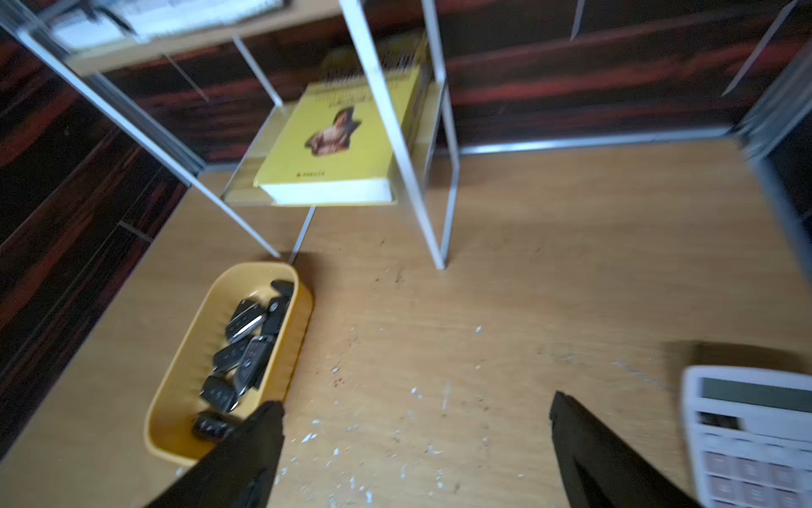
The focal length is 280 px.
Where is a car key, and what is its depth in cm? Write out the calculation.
Pixel: (249, 318)
Edges: (226, 338), (262, 307)
Span in pixels = √((262 - 226)² + (338 - 307)²) = 48 px
Physical span ≈ 7.3 cm
Depth = focal length · physical span / span in pixels = 280 · 7.3 / 48 = 42.6 cm
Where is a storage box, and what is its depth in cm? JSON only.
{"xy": [173, 443], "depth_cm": 35.8}
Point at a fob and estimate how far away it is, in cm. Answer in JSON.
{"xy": [218, 394], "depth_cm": 41.2}
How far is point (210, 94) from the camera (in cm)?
59.8
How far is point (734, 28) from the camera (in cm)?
34.9
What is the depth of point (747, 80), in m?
0.388
